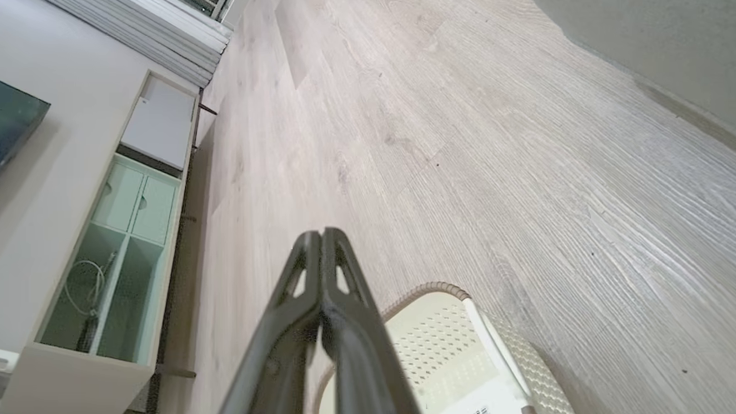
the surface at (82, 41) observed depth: 284.6 centimeters.
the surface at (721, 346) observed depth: 42.0 centimeters.
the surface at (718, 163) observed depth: 46.9 centimeters.
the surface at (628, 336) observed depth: 48.2 centimeters.
